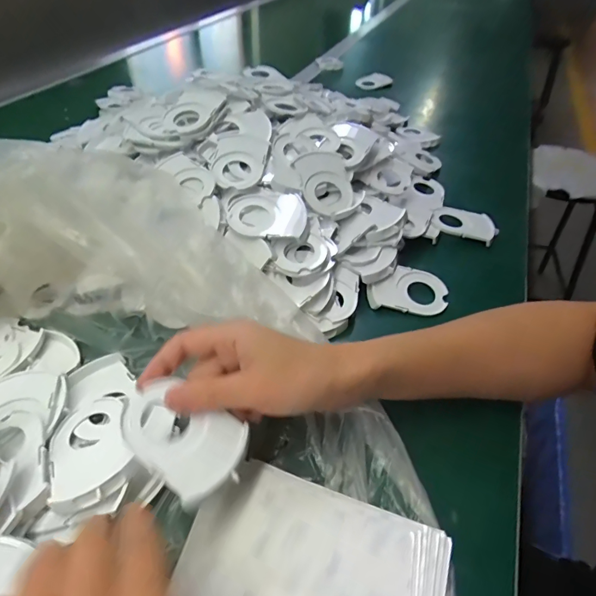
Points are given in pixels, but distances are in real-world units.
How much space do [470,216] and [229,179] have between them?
30.1 cm

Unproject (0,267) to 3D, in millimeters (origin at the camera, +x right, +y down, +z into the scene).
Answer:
(-240, -25, 328)

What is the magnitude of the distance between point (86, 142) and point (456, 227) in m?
0.49

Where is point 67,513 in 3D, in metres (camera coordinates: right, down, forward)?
(-0.142, 0.133, 0.250)

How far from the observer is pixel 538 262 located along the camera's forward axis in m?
1.71

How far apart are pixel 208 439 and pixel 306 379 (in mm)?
71

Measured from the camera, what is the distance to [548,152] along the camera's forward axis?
1.35 metres

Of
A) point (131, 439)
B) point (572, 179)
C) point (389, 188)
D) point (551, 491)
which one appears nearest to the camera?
point (131, 439)

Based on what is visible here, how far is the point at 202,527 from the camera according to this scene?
25.5cm

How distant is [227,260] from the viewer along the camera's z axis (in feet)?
1.09

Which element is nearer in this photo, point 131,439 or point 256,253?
point 131,439

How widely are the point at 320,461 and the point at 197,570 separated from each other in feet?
0.33

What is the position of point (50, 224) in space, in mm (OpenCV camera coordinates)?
(-196, -58, 321)

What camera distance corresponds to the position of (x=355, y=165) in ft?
1.54

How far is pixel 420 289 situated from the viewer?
422mm

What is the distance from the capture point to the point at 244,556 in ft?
0.81

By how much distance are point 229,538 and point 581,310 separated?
1.032 ft

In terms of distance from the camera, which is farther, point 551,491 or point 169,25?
point 169,25

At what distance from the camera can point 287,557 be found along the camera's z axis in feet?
0.81

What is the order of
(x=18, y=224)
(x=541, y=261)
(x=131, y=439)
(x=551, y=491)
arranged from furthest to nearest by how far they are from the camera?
(x=541, y=261)
(x=551, y=491)
(x=18, y=224)
(x=131, y=439)

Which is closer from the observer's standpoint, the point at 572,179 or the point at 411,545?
the point at 411,545

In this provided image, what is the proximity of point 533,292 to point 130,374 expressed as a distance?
185.7 cm

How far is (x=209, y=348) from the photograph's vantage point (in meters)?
0.28
